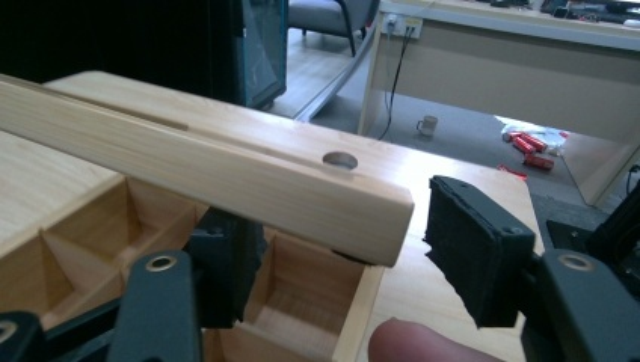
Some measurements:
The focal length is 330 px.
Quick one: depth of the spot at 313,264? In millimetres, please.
239
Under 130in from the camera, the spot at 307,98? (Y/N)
Y
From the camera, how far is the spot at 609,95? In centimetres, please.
128.6
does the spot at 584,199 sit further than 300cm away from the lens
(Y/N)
N
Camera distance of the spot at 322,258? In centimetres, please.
23.1
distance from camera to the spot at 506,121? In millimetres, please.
2200
